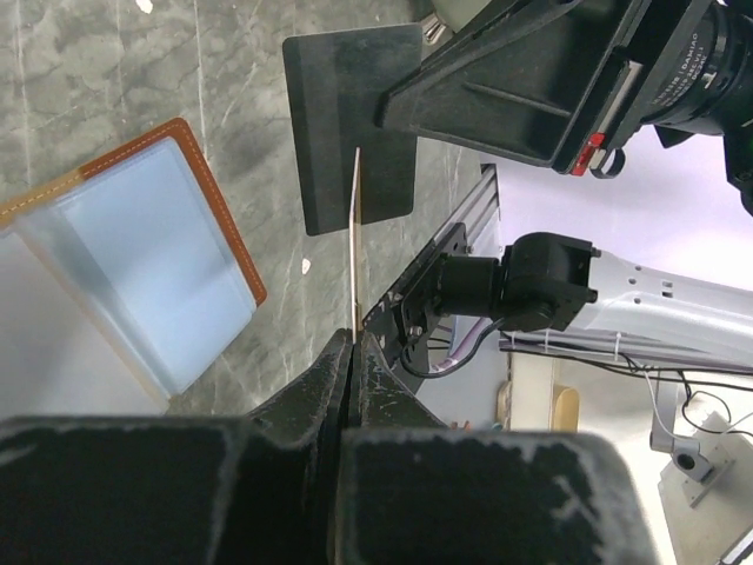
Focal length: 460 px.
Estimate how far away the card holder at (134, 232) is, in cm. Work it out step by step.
True span ≈ 10.1 cm
Edge pixels: (85, 166), (192, 381)
Span in the image = √((192 − 85)² + (381 − 166)²) = 240 px
Distance = focal length × true span / span in the image = 460 × 10.1 / 240 = 19.4 cm
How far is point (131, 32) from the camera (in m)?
0.187
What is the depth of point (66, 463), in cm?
3.2
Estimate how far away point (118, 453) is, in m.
0.033
